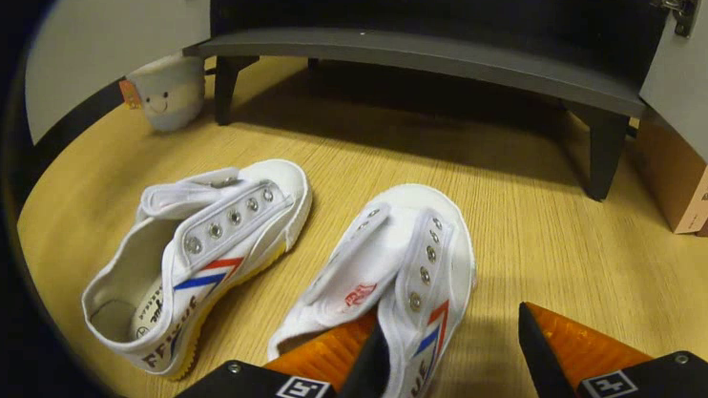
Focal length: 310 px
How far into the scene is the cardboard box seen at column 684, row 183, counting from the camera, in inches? 6.5 in.
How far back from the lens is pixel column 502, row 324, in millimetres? 170 mm.
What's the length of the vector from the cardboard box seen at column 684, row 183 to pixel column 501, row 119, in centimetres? 26.1 cm.
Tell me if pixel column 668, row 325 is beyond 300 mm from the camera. Nope.
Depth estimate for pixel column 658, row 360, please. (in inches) 1.8 in.
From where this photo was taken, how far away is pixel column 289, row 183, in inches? 9.2 in.
